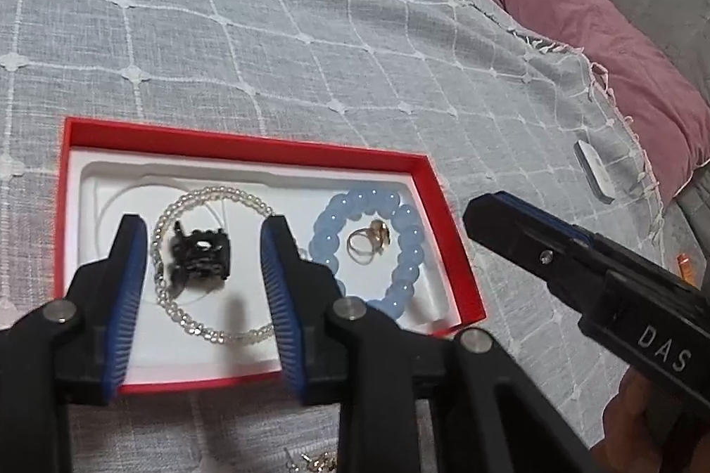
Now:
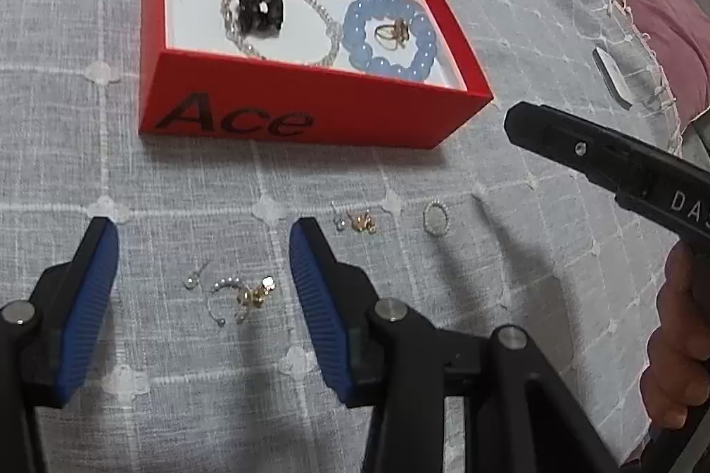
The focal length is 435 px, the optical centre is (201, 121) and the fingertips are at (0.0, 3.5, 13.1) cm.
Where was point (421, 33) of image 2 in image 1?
[406, 231]
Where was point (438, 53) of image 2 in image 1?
[424, 258]
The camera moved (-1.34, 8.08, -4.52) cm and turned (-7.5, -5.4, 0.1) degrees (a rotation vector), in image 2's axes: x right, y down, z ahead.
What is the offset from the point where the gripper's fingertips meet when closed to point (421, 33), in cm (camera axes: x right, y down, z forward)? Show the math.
In image 1: (406, 231)
Lens distortion: too large to triangulate
Depth by eye: about 22.7 cm
Right of the camera: about 12.9 cm
Down from the camera: about -5.2 cm
Offset = (right, down, depth) - fingertips = (12.9, -5.2, 22.7) - (0.0, 3.5, 13.1) = (12.9, -8.7, 9.6) cm
Would closing now pinch that exact spot? no
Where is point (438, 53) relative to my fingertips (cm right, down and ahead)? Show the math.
In image 1: (424, 258)
Lens distortion: too large to triangulate
Depth by eye: about 22.4 cm
Right of the camera: about 13.8 cm
Down from the camera: about -4.0 cm
Offset = (right, down, depth) - fingertips = (13.8, -4.0, 22.4) - (0.0, 3.5, 13.1) = (13.8, -7.5, 9.3) cm
Would closing now pinch that exact spot? no
